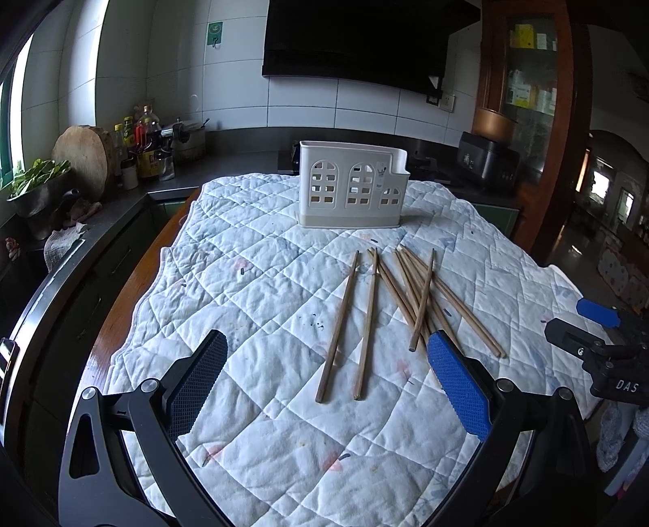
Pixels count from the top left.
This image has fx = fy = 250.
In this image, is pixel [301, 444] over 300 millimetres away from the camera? No
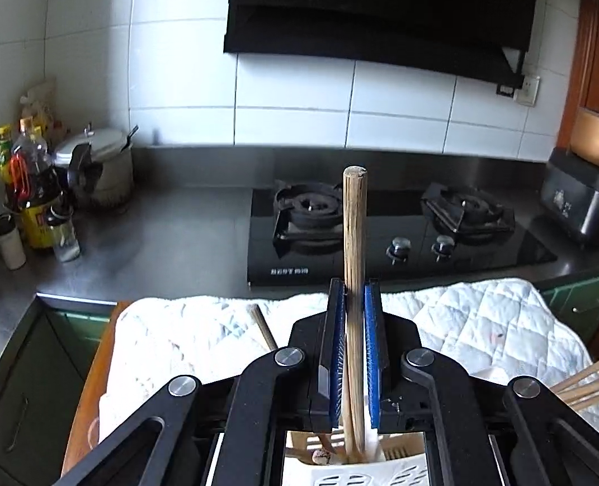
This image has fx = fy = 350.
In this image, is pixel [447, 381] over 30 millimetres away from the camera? Yes
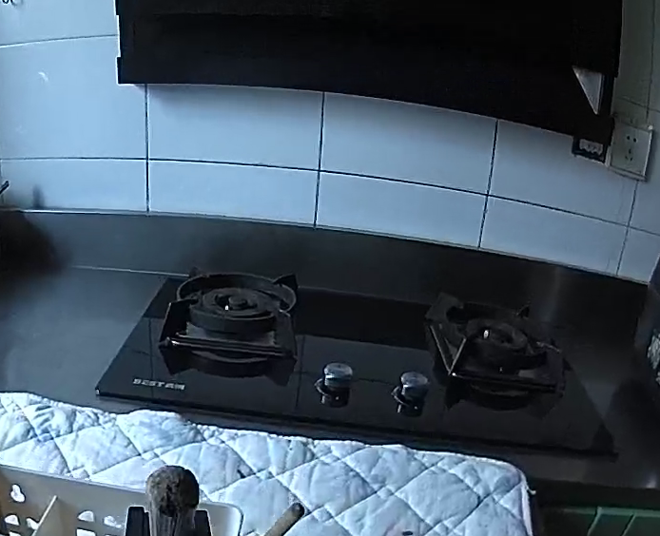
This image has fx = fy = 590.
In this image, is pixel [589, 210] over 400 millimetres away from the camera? Yes
